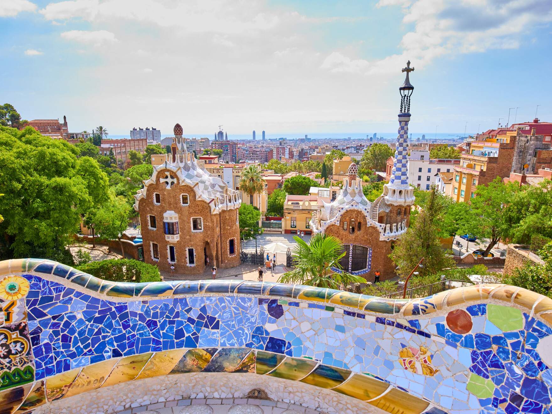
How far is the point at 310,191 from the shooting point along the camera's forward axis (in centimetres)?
4392

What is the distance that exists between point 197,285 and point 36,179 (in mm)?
13000

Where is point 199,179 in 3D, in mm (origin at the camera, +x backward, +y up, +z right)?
(-20269, 1631, -4534)

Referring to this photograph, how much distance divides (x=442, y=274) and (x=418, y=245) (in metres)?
1.46

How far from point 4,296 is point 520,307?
769cm

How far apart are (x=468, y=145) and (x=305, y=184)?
139 ft

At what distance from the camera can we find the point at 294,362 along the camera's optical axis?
5718 millimetres

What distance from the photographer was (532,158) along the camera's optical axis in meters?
37.8

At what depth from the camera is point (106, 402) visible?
18.0 ft

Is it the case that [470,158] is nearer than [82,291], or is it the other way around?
[82,291]

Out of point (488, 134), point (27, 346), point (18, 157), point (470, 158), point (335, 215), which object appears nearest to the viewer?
point (27, 346)

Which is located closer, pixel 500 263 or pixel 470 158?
pixel 500 263

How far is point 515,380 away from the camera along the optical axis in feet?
15.5

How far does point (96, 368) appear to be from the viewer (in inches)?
221

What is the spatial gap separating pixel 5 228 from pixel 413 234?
1811 cm

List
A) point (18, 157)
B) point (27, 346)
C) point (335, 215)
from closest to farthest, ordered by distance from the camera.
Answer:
point (27, 346)
point (18, 157)
point (335, 215)

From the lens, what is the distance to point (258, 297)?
6.08 m

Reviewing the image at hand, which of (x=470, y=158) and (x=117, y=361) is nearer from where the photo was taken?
(x=117, y=361)

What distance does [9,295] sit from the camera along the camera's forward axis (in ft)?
18.0

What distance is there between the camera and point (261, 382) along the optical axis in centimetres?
584

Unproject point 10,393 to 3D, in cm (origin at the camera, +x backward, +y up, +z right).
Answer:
(-532, -295, -418)

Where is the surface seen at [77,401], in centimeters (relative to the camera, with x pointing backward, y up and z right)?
(-547, -315, -321)

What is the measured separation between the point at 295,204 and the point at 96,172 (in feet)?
59.3
